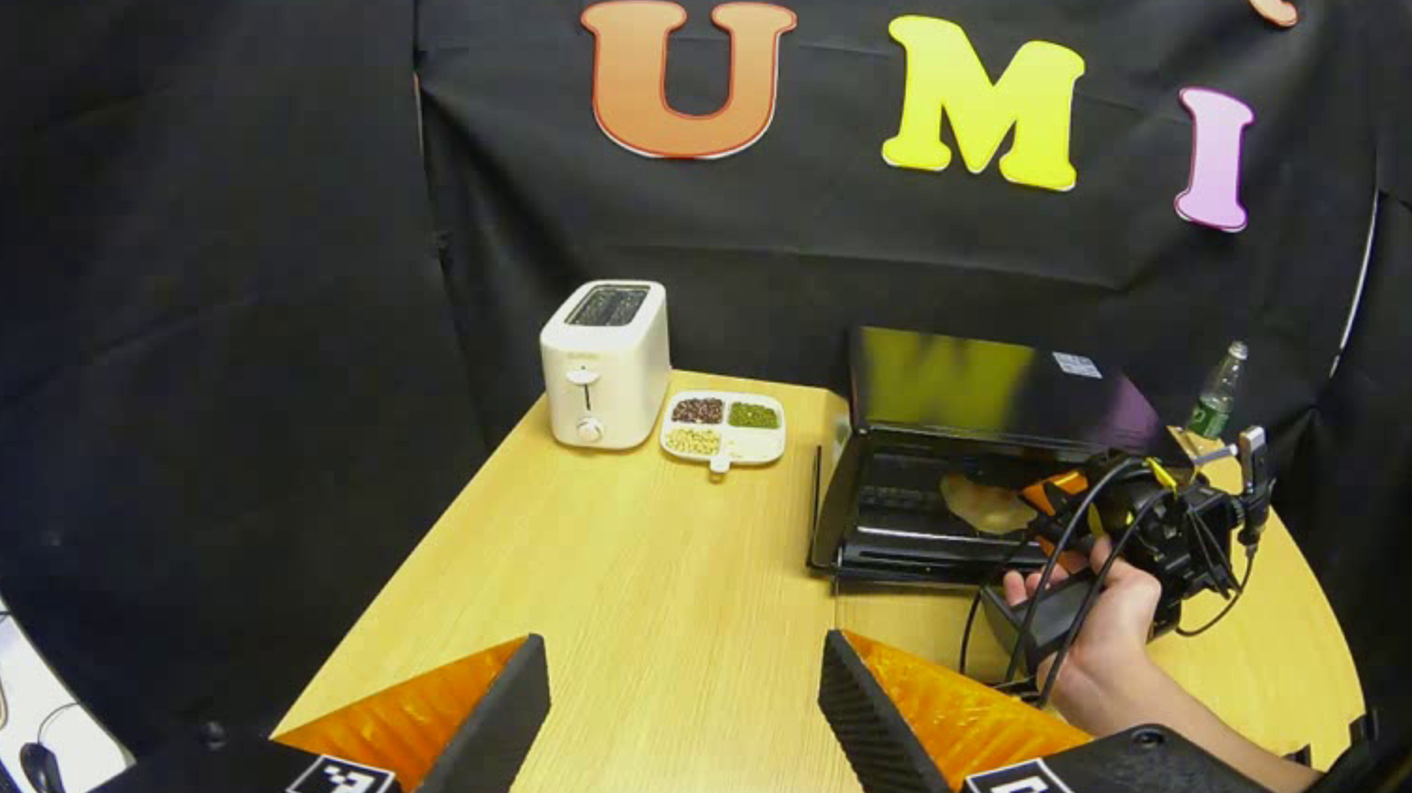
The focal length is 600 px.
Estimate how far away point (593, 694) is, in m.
0.390
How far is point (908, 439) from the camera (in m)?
0.425
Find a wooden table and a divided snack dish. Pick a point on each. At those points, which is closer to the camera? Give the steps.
Wooden table: pixel (653, 606), depth ≈ 47.5 cm
Divided snack dish: pixel (722, 430), depth ≈ 69.4 cm
Compare the depths: 47.5 < 69.4
Answer: wooden table
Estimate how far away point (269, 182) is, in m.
0.532
